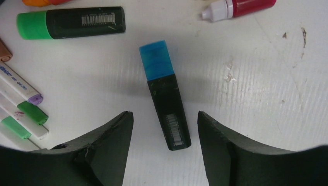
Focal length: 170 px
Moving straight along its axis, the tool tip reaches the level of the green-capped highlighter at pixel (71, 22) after 7.2 cm.
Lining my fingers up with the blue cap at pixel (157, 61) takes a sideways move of 0.7 cm to the left.
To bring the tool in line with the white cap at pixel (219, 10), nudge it right.
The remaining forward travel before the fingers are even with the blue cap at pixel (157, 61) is 3.9 cm.
